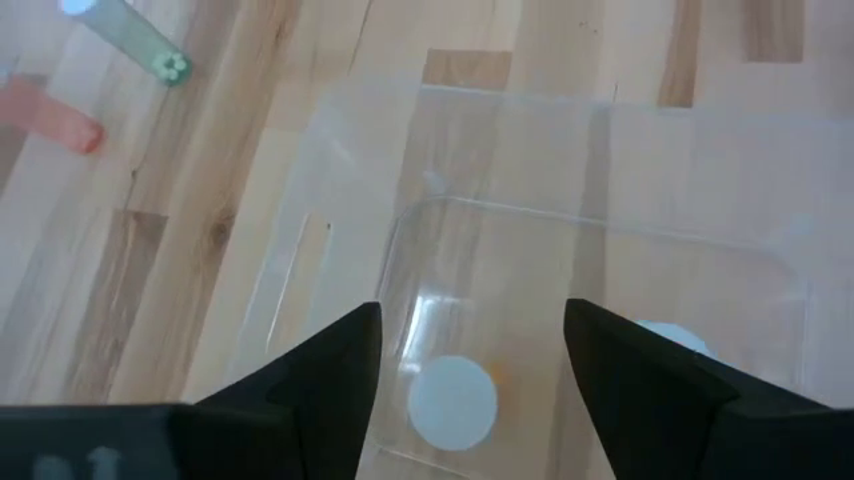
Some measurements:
| gripper centering move for the white round bottle cap located at <451, 404> | left by 4 mm, then down by 32 mm |
| the white round bottle cap located at <451, 404> along-axis offset from the fingertips | 7 mm |
